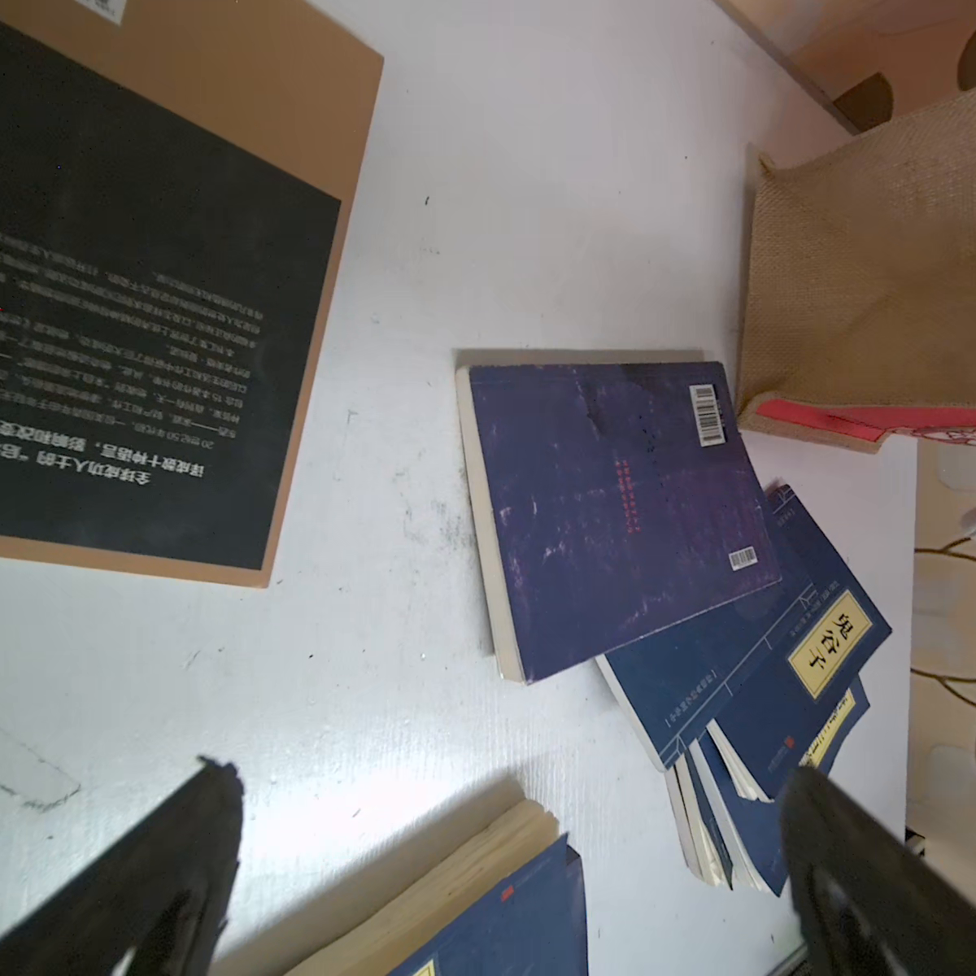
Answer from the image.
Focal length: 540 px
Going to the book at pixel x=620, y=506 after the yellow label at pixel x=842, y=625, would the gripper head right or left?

left

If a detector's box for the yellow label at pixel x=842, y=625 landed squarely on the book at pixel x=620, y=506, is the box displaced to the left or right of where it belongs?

left

